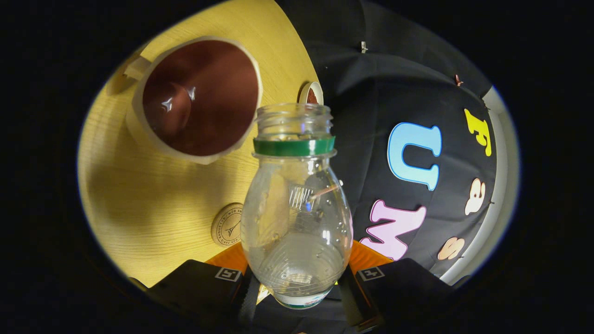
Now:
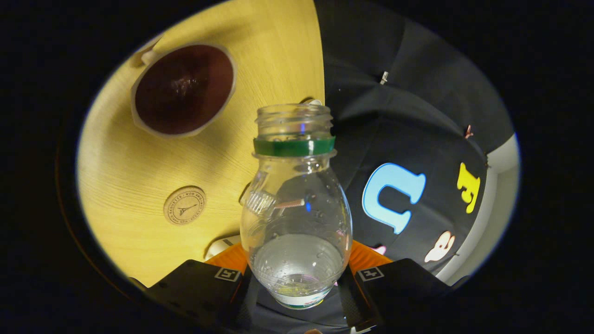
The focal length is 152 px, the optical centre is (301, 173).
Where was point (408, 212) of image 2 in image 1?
[435, 166]
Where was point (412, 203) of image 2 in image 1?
[436, 156]
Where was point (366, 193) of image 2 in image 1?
[390, 156]
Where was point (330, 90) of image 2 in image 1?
[319, 69]
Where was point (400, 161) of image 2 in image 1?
[411, 119]
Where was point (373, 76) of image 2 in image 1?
[353, 48]
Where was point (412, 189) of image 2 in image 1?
[431, 142]
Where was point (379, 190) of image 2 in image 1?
[401, 150]
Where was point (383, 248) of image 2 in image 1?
[423, 209]
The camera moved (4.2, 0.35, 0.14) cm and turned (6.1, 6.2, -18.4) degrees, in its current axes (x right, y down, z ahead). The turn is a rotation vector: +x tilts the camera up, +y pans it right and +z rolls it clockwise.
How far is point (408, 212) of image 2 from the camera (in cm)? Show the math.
In image 1: (435, 166)
Lens distortion: too large to triangulate
Depth by eye ~ 55.8 cm
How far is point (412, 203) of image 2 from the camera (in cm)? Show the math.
In image 1: (436, 156)
Lens distortion: too large to triangulate
Depth by eye ~ 56.5 cm
